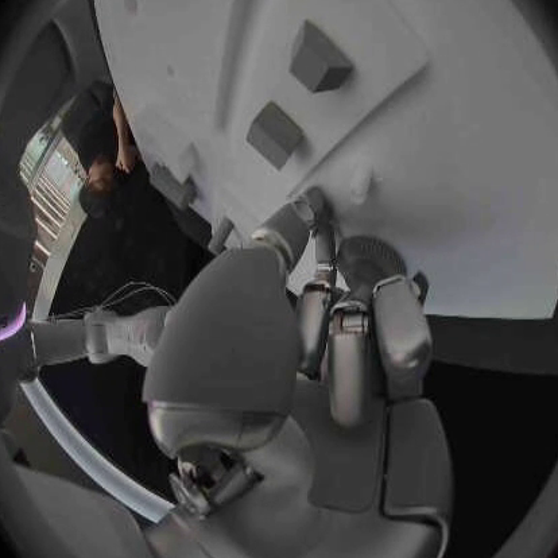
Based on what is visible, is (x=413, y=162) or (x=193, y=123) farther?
(x=193, y=123)

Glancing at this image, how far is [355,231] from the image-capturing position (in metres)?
0.13

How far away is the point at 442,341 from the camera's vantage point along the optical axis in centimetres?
17.4

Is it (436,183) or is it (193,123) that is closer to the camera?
(436,183)

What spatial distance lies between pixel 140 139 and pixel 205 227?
208mm

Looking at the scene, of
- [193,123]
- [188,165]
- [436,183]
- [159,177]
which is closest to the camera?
[436,183]

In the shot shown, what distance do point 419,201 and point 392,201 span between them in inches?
0.62

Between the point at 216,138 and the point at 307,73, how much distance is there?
113 millimetres

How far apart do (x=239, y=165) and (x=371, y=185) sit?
9.9 cm

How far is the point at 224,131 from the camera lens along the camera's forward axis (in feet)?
0.39

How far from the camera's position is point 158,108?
0.12 m

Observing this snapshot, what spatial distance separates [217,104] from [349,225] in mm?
114

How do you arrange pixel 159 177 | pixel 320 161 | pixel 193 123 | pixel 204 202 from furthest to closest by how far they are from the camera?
1. pixel 204 202
2. pixel 159 177
3. pixel 193 123
4. pixel 320 161

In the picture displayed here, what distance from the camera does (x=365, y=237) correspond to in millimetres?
121

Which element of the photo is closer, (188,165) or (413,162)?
(413,162)

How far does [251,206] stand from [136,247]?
4.962 ft

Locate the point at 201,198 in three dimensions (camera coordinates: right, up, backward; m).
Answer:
(-0.116, 0.094, -0.248)

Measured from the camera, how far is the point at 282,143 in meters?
0.07

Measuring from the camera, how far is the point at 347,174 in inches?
3.69

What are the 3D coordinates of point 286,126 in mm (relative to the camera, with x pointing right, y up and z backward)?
(3, 58, -75)

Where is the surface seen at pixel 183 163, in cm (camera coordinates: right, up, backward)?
(-9.9, 9.4, -16.1)

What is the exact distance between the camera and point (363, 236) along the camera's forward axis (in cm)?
12.3

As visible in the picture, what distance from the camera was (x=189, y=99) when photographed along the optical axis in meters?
0.10
